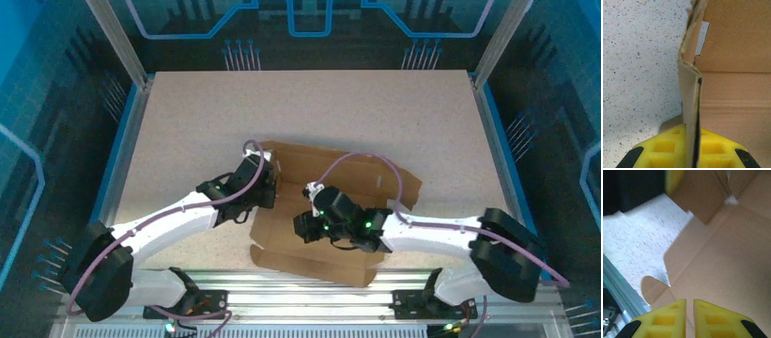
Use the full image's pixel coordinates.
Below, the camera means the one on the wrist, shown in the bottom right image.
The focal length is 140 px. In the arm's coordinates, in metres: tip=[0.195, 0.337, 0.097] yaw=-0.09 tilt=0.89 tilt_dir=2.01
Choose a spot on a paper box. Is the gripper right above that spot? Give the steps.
Paper box: pixel (740, 250)
Spot straight below the gripper: (729, 300)
Error right in the picture ≈ 0.020 m
Error up in the picture ≈ 0.060 m
Picture right, in the arm's axes = (cos(yaw), sin(yaw)) = (cos(-0.09), sin(-0.09)) = (0.996, -0.090)
Picture up, in the arm's axes = (-sin(yaw), cos(yaw)) = (0.090, 0.996)
Move = error right × picture right + error up × picture up = 0.020 × (0.996, -0.090) + 0.060 × (0.090, 0.996) = (0.025, 0.058) m
New position = tip + move = (0.195, 0.337) + (0.025, 0.058) = (0.220, 0.395) m
Distance to move = √(0.025² + 0.058²) = 0.063 m
Lined up (within 0.02 m)? 0.063 ≥ 0.02, so no
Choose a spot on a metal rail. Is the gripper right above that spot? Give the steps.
Metal rail: pixel (610, 275)
Spot straight below the gripper: (729, 300)
Error right in the picture ≈ -0.277 m
Error up in the picture ≈ 0.054 m
Picture right, in the arm's axes = (cos(yaw), sin(yaw)) = (cos(-0.09), sin(-0.09)) = (0.996, -0.090)
Picture up, in the arm's axes = (-sin(yaw), cos(yaw)) = (0.090, 0.996)
Move = error right × picture right + error up × picture up = -0.277 × (0.996, -0.090) + 0.054 × (0.090, 0.996) = (-0.271, 0.079) m
New position = tip + move = (0.195, 0.337) + (-0.271, 0.079) = (-0.076, 0.416) m
Distance to move = √((-0.271)² + 0.079²) = 0.282 m
Lined up (within 0.02 m)? 0.282 ≥ 0.02, so no
